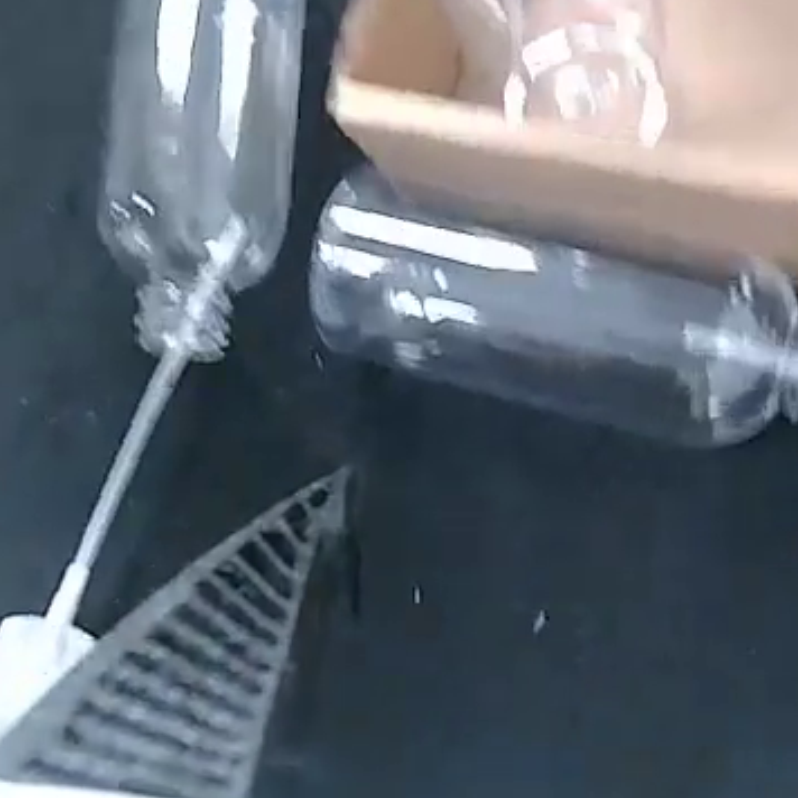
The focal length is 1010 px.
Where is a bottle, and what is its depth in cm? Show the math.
Position in the image: (570, 330)
Edge pixels: (569, 414), (607, 257)
Size in the image = sqrt((607 - 569)^2 + (414 - 257)^2) = 162 px
True size: about 3.7 cm
Distance = focal length * true size / size in the image = 1010 * 3.7 / 162 = 23.1 cm
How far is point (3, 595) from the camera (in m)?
0.265
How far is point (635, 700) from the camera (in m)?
0.215
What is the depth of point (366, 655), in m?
0.233
